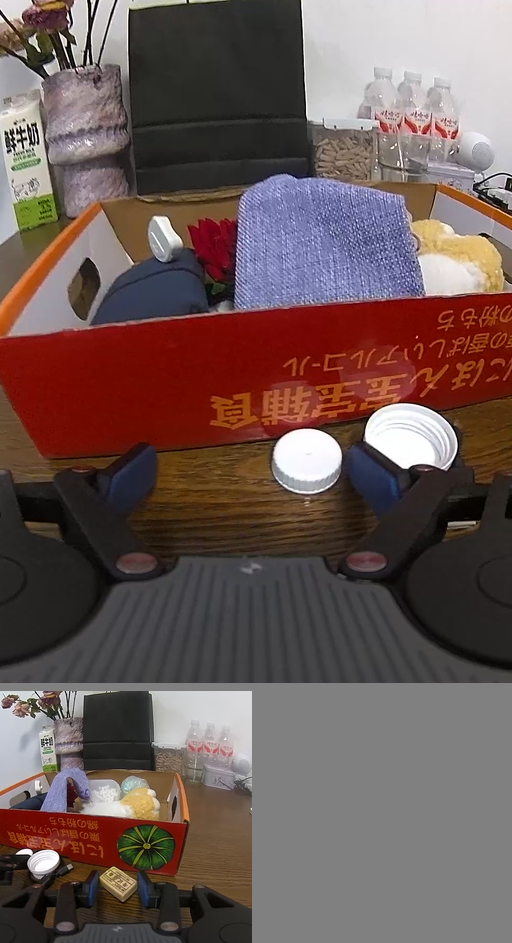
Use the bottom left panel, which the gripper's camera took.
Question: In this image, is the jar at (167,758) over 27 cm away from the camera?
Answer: yes

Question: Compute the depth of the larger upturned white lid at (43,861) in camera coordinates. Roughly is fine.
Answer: roughly 19 cm

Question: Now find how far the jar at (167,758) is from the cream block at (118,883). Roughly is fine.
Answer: roughly 50 cm

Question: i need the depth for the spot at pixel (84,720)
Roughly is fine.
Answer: roughly 57 cm

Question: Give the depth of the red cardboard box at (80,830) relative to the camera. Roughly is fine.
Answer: roughly 18 cm

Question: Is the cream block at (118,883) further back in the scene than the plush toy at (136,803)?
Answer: no

